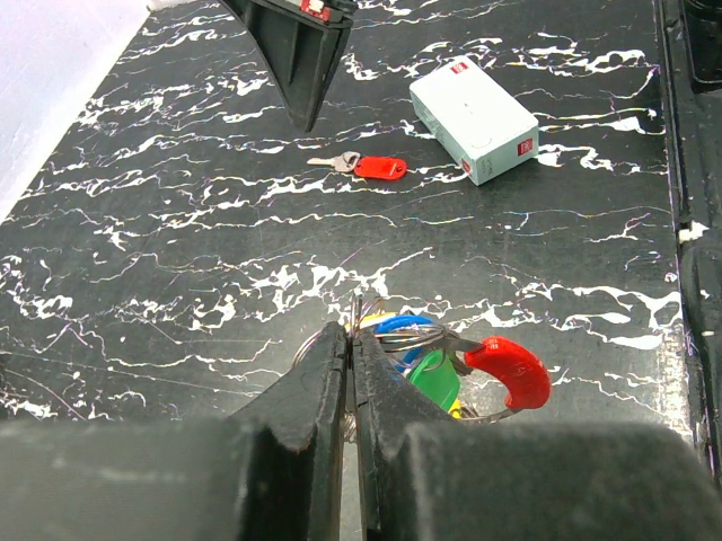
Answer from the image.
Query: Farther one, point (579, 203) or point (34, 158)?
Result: Point (34, 158) is more distant.
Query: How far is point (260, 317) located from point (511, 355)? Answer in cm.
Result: That's roughly 24.4 cm.
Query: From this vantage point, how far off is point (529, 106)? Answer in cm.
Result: I'd estimate 40.9 cm.
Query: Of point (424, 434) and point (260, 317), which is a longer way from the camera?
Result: Point (260, 317) is farther.
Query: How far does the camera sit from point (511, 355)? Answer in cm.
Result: I'd say 17.6 cm.
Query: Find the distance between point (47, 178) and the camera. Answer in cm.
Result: 61.0 cm or so.
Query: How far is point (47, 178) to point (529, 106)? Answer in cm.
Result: Straight line: 57.5 cm.
